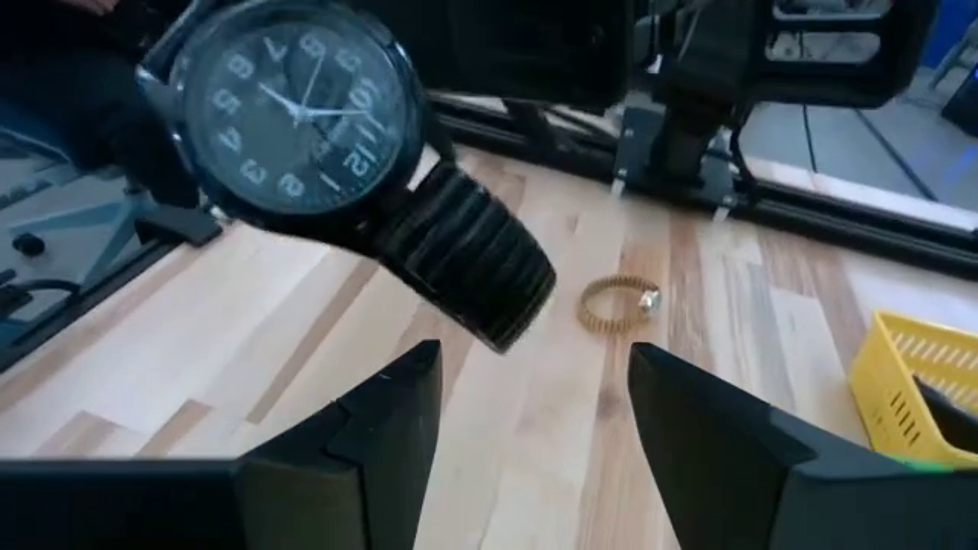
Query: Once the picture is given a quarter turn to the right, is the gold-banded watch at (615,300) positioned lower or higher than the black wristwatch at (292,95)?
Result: Lower.
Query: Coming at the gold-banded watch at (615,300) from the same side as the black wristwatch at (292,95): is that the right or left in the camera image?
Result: Left.
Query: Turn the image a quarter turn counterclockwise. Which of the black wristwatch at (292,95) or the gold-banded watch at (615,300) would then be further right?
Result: The gold-banded watch.
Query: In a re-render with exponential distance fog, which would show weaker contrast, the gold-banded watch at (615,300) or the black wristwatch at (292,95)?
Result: The gold-banded watch.
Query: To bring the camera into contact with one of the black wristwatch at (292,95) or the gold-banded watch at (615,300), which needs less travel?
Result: The black wristwatch.
